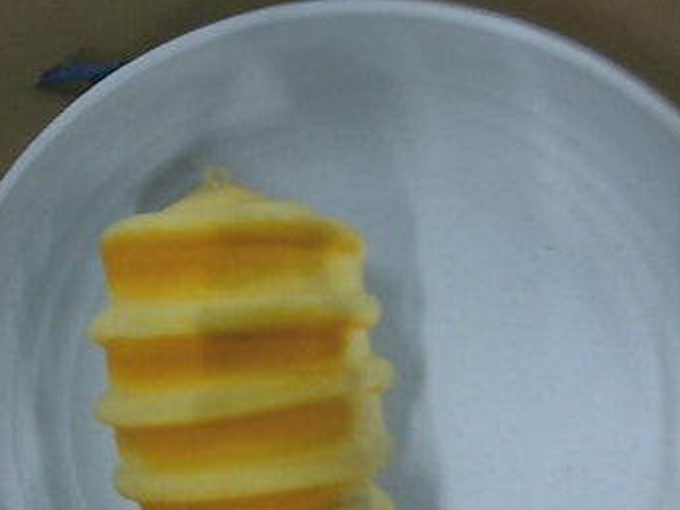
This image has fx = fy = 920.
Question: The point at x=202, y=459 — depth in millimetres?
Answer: 186 millimeters

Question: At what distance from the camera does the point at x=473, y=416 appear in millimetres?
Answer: 227 millimeters

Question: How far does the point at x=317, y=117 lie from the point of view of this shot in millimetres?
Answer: 212 millimeters

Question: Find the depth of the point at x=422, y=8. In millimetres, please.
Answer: 189 millimeters

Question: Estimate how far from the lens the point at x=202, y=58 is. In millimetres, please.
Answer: 194 millimeters

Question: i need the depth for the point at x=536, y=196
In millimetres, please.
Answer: 215 millimeters

